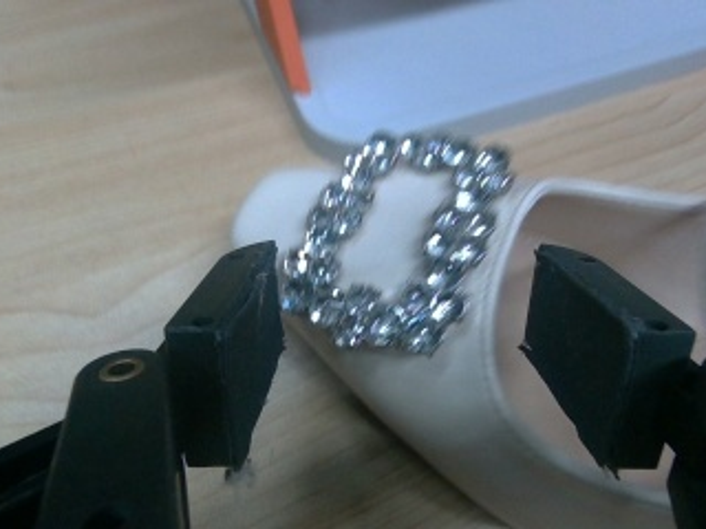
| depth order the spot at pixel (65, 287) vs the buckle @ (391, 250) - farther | spot at pixel (65, 287) |
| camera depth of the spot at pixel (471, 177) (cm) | 10.8 |
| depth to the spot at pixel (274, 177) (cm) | 12.8 |
